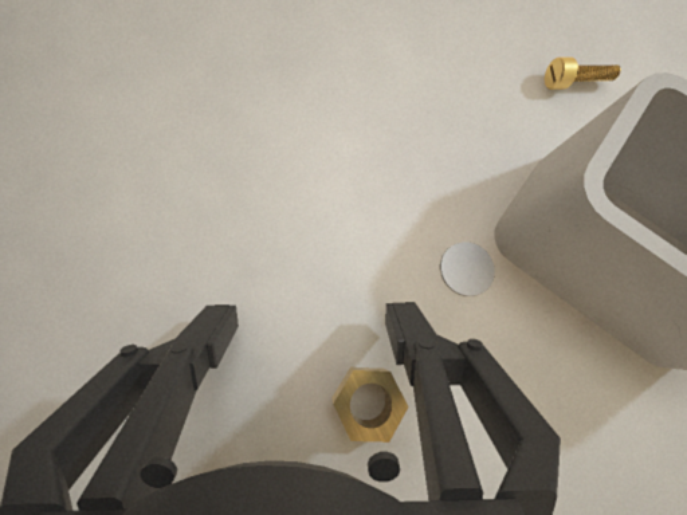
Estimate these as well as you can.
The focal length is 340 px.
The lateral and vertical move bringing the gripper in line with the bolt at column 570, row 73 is 13 centimeters right and 10 centimeters up.
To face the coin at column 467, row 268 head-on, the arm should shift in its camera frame up.
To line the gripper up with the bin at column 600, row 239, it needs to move 10 centimeters right.
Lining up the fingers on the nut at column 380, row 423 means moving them 3 centimeters right and 4 centimeters down.
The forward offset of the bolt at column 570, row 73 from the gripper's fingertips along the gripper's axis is 7 centimeters.
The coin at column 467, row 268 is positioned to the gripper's right.
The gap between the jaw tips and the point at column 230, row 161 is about 8 centimeters.
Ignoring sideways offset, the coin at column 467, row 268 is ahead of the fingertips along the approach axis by 2 centimeters.
